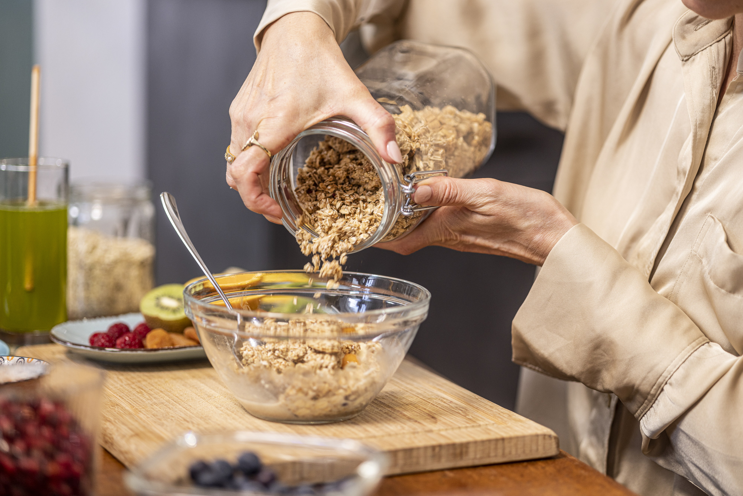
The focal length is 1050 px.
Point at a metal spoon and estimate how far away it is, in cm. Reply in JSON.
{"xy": [186, 240], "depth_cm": 81.4}
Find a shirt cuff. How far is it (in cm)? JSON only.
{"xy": [602, 323], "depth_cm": 77.8}
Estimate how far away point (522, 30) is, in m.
1.021
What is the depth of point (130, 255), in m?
1.117
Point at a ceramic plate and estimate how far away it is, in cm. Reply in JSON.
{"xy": [115, 355], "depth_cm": 81.9}
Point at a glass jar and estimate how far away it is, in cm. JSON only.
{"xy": [423, 136], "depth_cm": 79.8}
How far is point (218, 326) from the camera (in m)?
0.712
